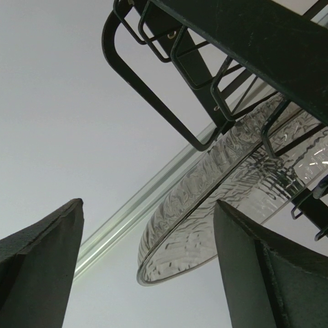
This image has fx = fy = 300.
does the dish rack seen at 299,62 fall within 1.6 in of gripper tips nope
